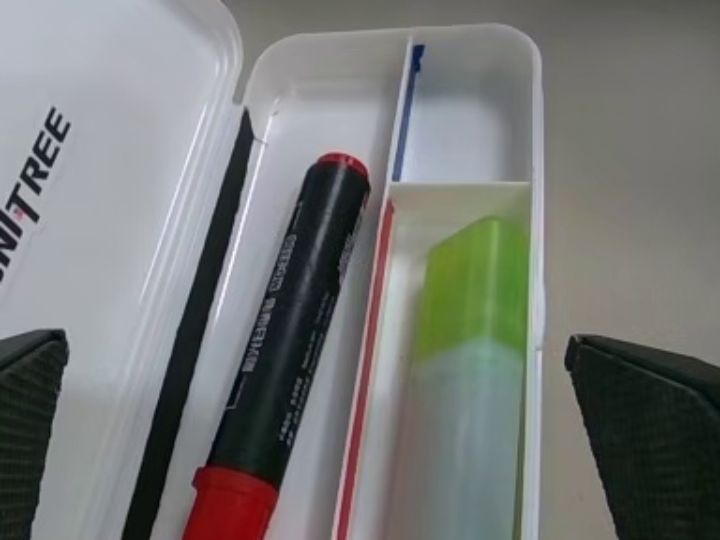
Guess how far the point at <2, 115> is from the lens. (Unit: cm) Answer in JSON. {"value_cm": 14.1}
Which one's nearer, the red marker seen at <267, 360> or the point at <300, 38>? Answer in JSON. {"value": "red marker seen at <267, 360>"}
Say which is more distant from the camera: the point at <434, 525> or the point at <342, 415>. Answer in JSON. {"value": "point at <342, 415>"}
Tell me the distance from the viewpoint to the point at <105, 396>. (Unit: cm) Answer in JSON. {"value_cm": 14.9}
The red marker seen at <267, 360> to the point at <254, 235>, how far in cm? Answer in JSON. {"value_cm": 4.3}
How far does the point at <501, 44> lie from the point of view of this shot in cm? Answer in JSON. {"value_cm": 19.4}
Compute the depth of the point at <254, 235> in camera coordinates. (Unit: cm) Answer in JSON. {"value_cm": 18.5}
